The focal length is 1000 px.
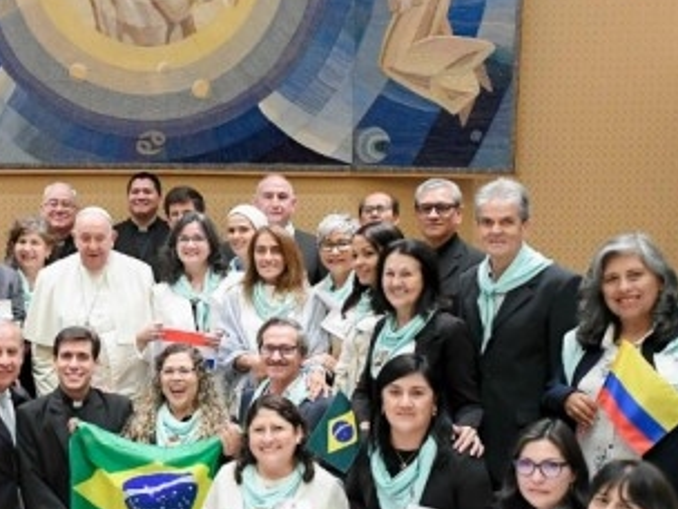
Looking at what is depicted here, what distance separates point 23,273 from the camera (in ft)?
16.9

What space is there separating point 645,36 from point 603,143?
0.67m

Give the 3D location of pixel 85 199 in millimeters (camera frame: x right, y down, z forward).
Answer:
(-1652, -356, 6415)

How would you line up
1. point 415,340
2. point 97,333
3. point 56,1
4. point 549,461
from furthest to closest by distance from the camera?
point 56,1, point 97,333, point 415,340, point 549,461

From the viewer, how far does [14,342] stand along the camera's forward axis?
3.99 m

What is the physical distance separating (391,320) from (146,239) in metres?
2.27

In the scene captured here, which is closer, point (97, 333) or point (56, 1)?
point (97, 333)

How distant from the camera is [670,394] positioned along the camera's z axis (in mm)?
3392

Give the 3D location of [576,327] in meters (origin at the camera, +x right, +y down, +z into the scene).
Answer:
(0.83, 0.27, 3.76)

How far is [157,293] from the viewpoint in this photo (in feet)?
16.2

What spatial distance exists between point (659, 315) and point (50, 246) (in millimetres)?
3283

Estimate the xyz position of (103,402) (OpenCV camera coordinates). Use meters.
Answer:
(-1.01, 0.63, 4.15)

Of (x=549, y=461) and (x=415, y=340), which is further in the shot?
(x=415, y=340)

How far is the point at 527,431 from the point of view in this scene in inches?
125

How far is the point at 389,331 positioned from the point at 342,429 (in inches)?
16.3

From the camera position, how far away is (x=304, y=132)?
21.0ft

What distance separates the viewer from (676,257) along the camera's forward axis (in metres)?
6.68

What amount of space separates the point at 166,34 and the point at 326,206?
1.48 m

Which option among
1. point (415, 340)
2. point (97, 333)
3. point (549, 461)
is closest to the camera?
point (549, 461)

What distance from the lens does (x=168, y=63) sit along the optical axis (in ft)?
20.9

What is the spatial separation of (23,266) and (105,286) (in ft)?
2.00

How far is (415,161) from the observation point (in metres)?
6.47

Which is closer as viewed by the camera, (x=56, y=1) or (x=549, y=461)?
(x=549, y=461)
